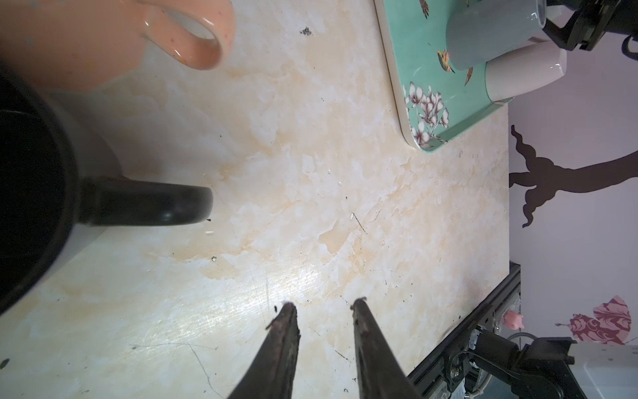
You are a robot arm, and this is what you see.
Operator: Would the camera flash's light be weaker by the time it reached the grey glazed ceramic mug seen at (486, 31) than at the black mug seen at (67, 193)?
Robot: yes
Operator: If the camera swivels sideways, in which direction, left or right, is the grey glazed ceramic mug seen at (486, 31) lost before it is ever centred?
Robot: left
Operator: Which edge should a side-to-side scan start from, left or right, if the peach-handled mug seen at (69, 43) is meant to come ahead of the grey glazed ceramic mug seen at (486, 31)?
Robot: left
